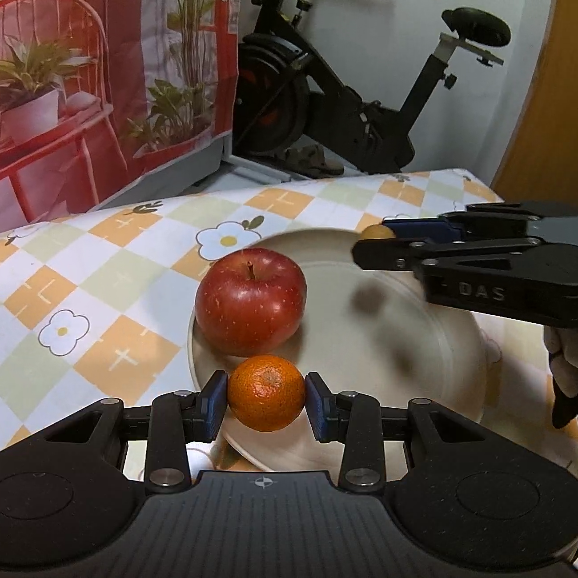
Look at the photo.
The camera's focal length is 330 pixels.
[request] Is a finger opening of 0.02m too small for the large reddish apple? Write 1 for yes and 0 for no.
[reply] 1
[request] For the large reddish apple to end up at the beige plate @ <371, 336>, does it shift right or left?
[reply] right
